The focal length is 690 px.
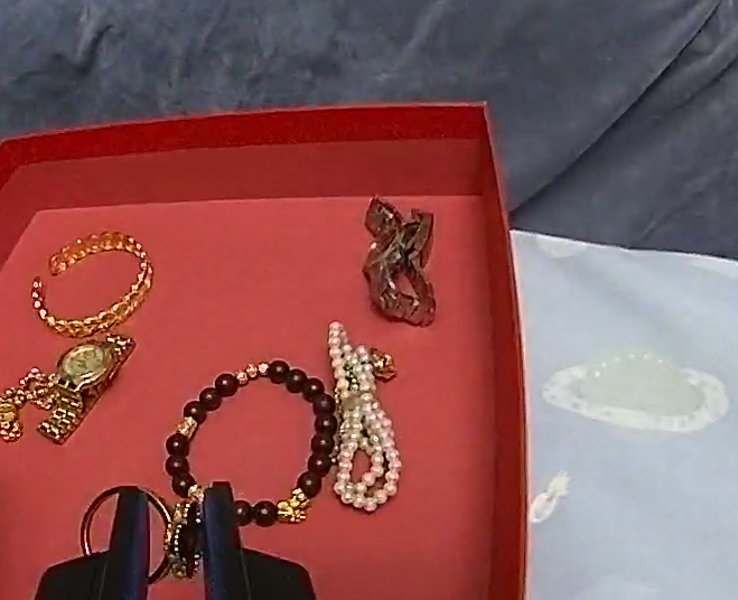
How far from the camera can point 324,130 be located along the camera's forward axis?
30.1 cm

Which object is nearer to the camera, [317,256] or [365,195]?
[317,256]

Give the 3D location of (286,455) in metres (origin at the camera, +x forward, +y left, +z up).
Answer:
(0.232, 0.027, -0.053)

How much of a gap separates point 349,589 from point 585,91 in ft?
1.892

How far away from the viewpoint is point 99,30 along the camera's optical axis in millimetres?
675

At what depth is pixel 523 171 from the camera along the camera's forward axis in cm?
68.9

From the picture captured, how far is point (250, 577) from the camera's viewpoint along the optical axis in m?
0.093

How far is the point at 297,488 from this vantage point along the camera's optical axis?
0.217m

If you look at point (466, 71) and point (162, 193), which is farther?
point (466, 71)

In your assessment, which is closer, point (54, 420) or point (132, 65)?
point (54, 420)

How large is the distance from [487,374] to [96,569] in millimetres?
180

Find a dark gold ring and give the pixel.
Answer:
[179,552]

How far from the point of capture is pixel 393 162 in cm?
31.0

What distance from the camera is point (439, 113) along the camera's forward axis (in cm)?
29.1

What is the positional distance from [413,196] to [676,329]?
5.28 inches

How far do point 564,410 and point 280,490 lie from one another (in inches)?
4.06

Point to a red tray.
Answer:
(510, 384)

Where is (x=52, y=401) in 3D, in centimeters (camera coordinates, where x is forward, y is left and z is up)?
(24.9, 12.4, -4.0)

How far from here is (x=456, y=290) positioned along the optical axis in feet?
0.916
